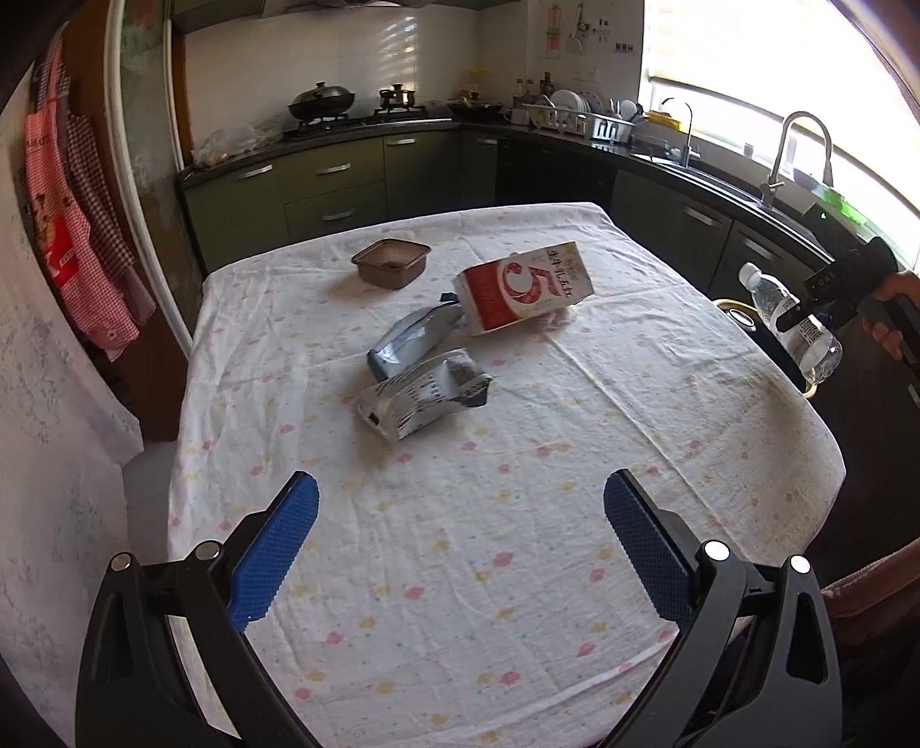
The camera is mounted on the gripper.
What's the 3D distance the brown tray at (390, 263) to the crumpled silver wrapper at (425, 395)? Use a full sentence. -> In the real scene, the brown tray at (390, 263) and the crumpled silver wrapper at (425, 395) are separated by 209 mm, point to point.
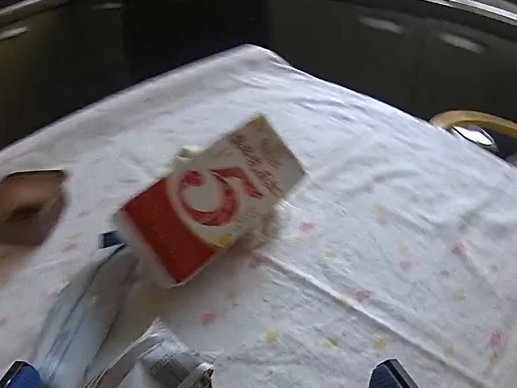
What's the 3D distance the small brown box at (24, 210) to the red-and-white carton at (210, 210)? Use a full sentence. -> In the real scene, the small brown box at (24, 210) and the red-and-white carton at (210, 210) are separated by 157 mm, point to point.
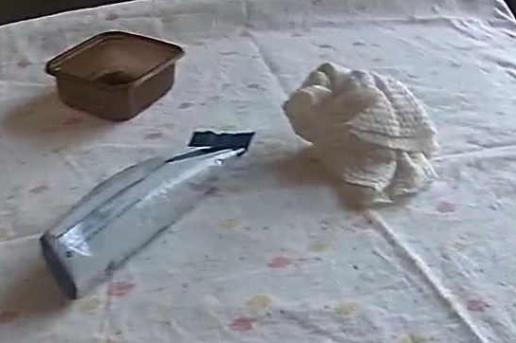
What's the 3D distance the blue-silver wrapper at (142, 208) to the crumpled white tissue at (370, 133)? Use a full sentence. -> In the real scene, the blue-silver wrapper at (142, 208) and the crumpled white tissue at (370, 133) are separated by 123 mm, point to point.
